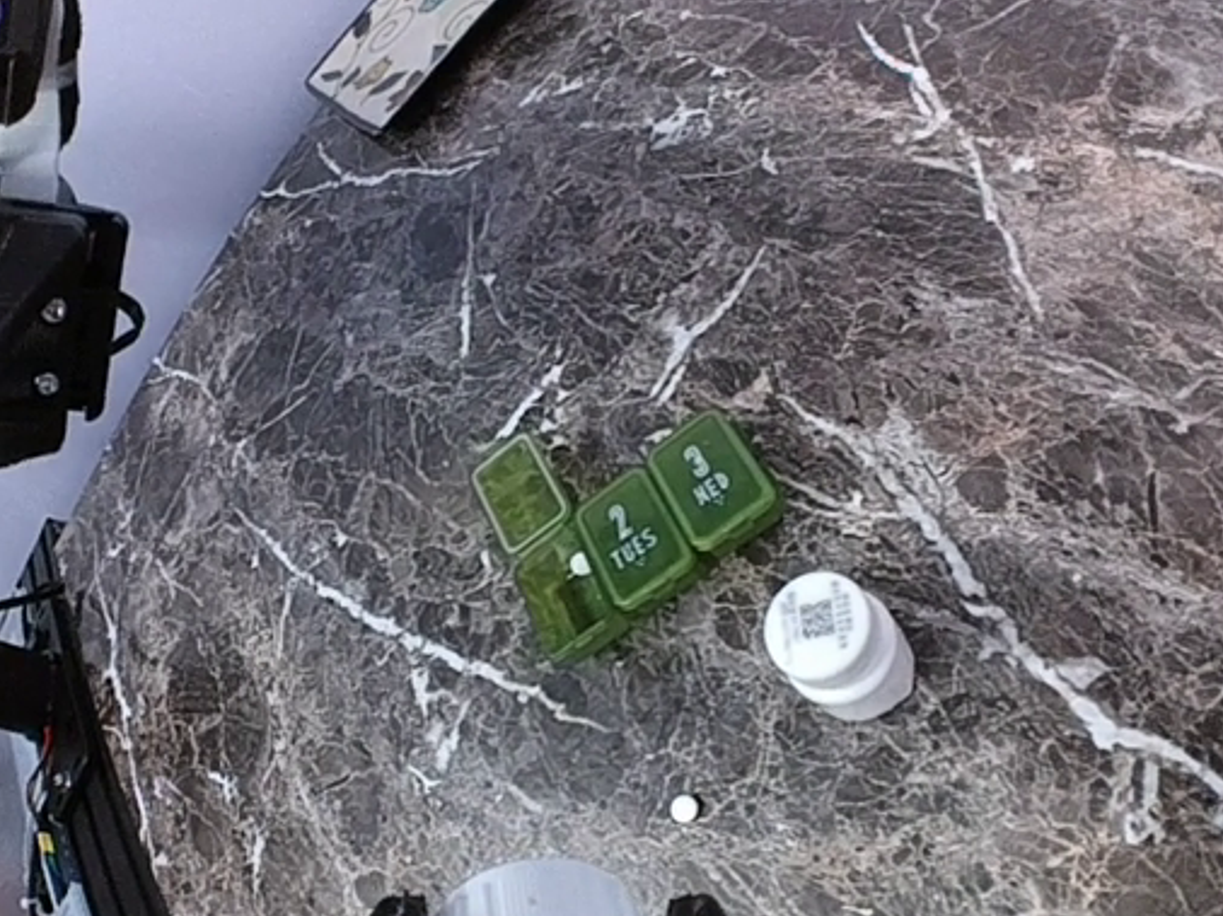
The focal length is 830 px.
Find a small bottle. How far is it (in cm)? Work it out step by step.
Position in the image: (837, 644)
Edge pixels: (798, 690), (884, 604)
Size in pixels = √((884 - 798)² + (690 - 604)²) = 122 px
Actual size ≈ 2.7 cm
Depth = focal length × actual size / size in pixels = 830 × 2.7 / 122 = 18.4 cm
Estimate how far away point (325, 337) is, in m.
0.46
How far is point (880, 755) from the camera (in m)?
0.20
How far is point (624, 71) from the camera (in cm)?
37.7
